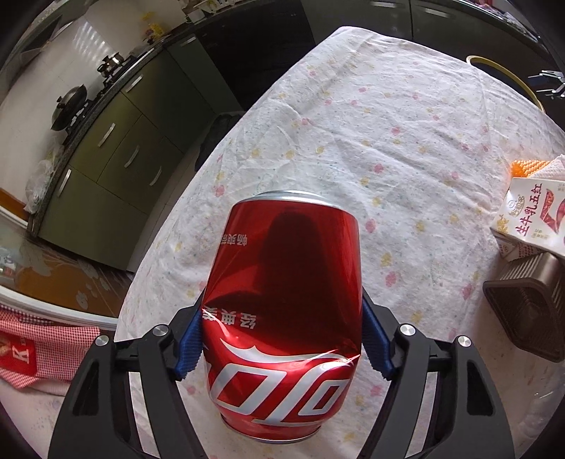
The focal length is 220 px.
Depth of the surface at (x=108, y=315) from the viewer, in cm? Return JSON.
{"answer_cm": 59.7}
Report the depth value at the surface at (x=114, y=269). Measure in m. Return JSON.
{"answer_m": 1.083}
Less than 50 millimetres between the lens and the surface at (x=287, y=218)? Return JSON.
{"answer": false}
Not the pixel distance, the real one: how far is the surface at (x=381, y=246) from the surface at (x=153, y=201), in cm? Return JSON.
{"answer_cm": 139.9}
